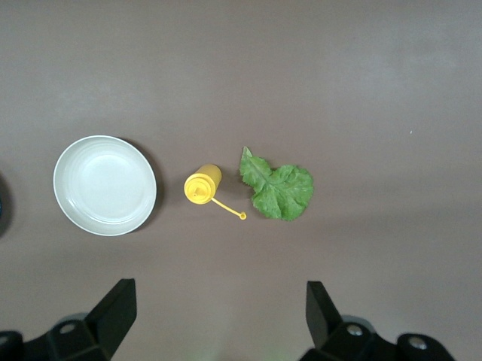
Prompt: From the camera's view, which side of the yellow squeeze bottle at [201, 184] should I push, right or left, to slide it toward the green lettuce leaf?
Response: left

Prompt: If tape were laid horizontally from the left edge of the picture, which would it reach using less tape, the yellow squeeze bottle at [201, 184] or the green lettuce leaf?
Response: the yellow squeeze bottle

